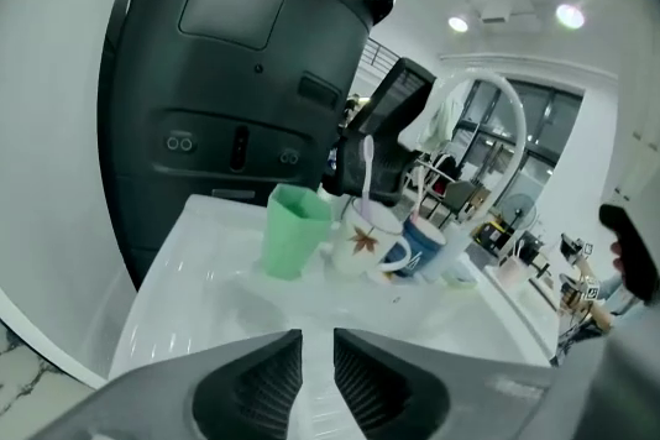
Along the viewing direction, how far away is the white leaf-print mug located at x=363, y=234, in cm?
About 21.3 centimeters.

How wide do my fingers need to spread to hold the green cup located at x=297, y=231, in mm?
About 61 millimeters.

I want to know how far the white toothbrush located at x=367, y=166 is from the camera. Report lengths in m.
About 0.241 meters.

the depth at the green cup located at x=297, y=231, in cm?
About 16.7 centimeters.

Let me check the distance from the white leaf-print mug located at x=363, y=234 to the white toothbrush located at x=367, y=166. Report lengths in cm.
About 9.8 centimeters.

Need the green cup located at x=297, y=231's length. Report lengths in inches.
About 4.2 inches.

